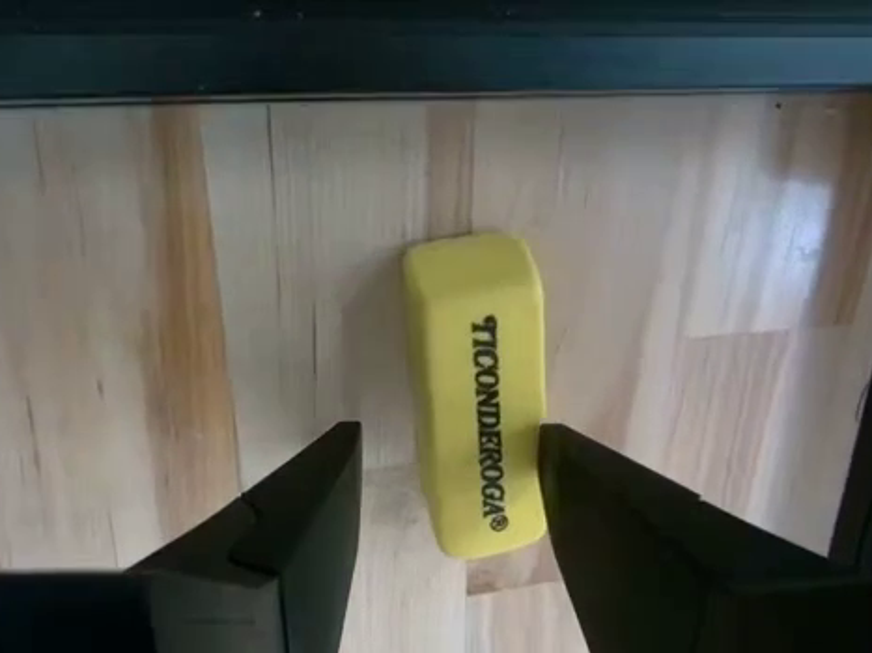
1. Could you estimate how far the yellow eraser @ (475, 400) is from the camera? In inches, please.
approx. 4.1 inches
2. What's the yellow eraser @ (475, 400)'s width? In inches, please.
approx. 0.9 inches
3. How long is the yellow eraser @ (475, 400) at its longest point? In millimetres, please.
approx. 60 millimetres
